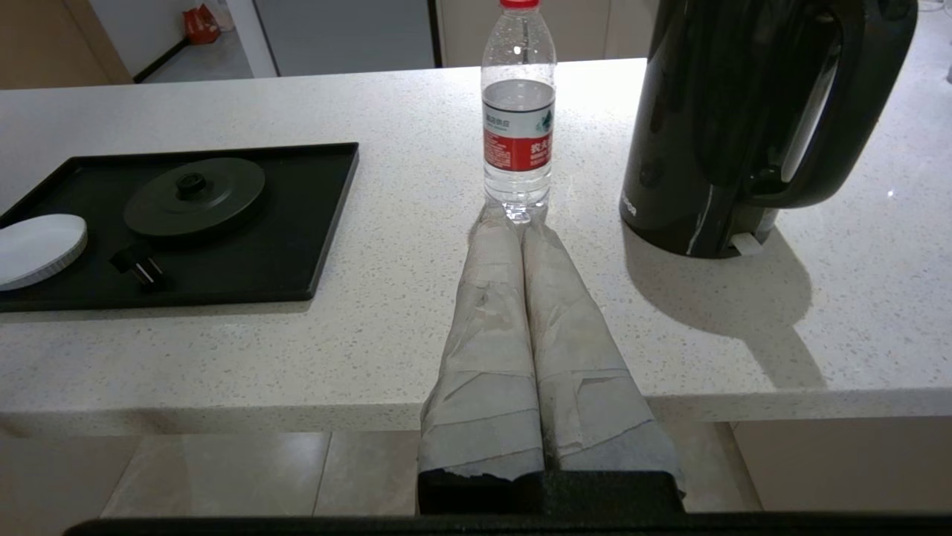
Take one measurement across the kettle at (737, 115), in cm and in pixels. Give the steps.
Physical span ≈ 15.4 cm
Opposite edges: (640, 97), (866, 140)
Apparent span = √((866 - 640)² + (140 - 97)²) = 230 px
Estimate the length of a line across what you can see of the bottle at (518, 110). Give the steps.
Physical span ≈ 5.8 cm
Opposite edges: (483, 109), (553, 111)
Apparent span = √((553 - 483)² + (111 - 109)²) = 70 px
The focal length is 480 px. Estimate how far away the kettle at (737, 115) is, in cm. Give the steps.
Distance from the camera = focal length · physical span / apparent span = 480 · 15.4 / 230 = 32.1 cm
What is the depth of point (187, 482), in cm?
118.7
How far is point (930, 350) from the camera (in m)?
0.340
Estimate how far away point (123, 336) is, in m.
0.381
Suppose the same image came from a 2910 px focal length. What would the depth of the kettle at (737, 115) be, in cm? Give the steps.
Distance from the camera = focal length · physical span / apparent span = 2910 · 15.4 / 230 = 194.8 cm
